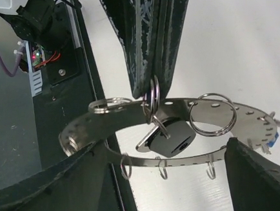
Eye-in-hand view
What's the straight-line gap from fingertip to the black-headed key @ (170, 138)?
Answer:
0.7 cm
